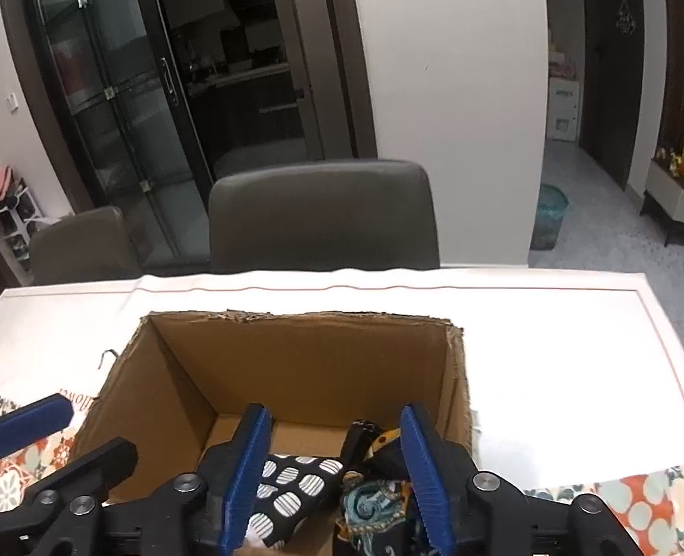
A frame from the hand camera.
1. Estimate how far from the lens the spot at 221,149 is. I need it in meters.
3.18 m
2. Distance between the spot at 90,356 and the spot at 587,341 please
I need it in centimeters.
67 cm
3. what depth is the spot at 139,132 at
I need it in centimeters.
137 cm
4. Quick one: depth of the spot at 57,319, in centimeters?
54 cm
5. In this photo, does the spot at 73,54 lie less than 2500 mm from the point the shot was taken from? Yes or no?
yes
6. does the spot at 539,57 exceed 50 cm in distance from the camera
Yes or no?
yes
